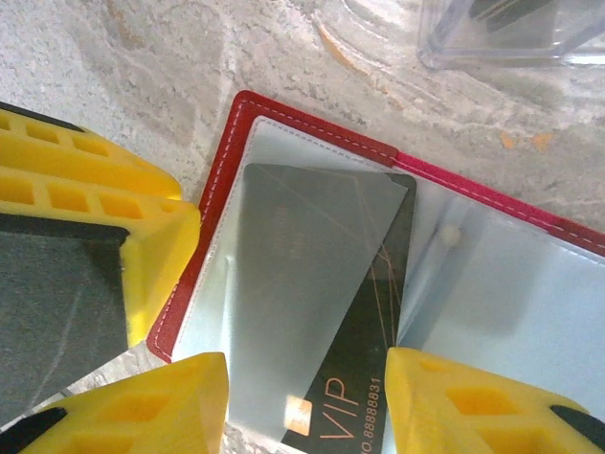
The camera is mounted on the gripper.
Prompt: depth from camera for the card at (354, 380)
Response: Looks like 4.6 inches.

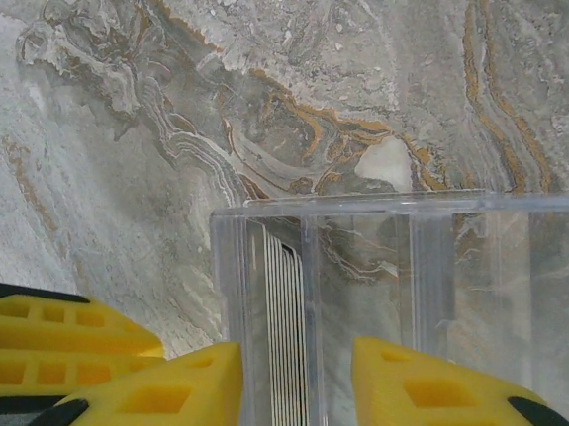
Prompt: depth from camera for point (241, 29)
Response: Looks like 6.3 inches.

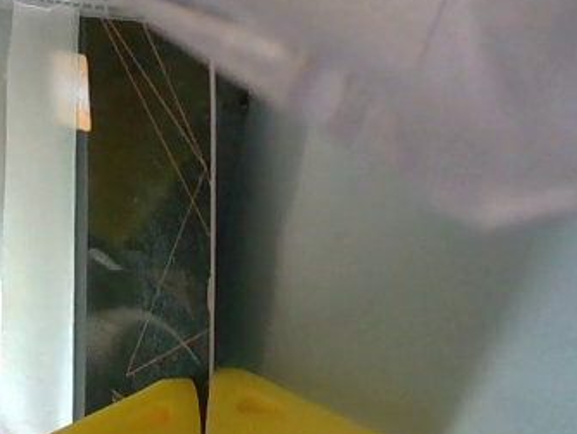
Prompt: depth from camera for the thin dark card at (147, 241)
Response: Looks like 3.7 inches.

